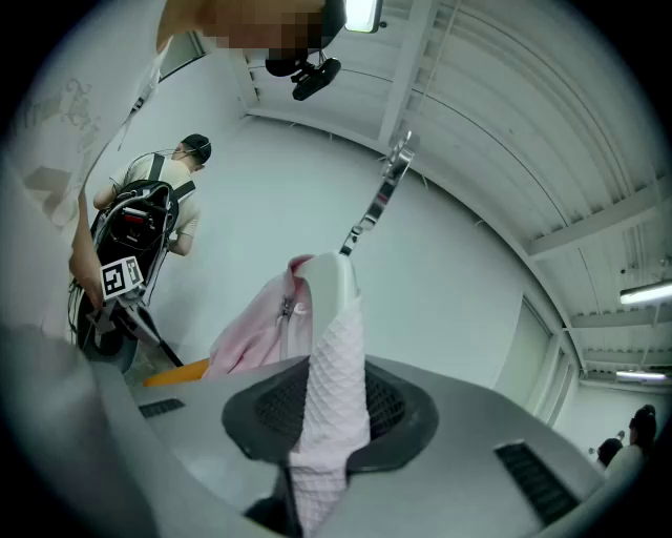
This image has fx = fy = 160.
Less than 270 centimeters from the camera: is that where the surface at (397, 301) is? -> yes
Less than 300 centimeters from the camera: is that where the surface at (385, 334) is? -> yes
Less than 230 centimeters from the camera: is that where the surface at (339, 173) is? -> yes
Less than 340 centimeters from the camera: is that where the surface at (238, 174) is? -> yes
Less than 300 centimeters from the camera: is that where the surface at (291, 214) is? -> yes
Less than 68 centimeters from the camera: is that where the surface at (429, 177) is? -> no
